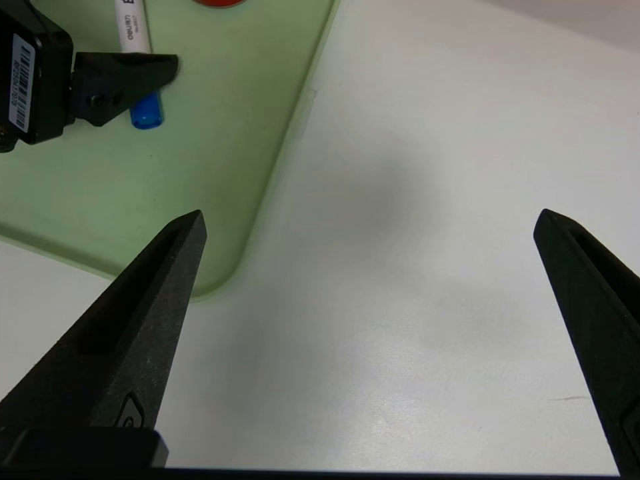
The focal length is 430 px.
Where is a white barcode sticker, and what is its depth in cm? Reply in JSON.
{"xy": [24, 51], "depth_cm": 17.4}
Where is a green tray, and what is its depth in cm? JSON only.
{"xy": [75, 197], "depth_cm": 24.6}
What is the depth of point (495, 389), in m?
0.24
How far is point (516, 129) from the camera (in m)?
0.25
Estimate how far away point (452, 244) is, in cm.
24.7
